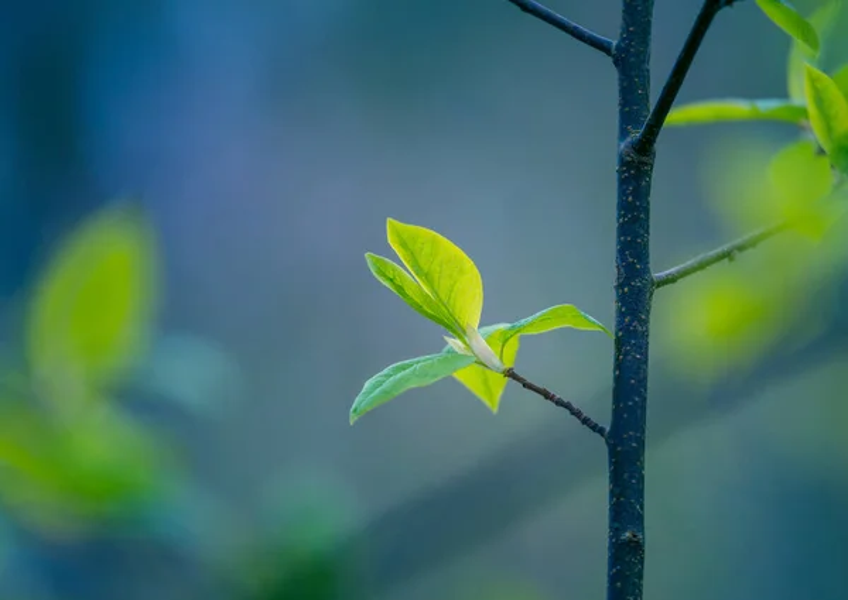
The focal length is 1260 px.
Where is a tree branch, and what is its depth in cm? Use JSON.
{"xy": [717, 256], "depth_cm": 33.9}
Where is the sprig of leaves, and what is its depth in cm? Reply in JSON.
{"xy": [452, 312], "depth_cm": 32.4}
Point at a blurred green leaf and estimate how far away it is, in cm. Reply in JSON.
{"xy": [93, 302], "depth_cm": 36.9}
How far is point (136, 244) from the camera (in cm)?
36.4
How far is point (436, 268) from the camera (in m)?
0.319
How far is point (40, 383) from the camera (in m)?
0.386
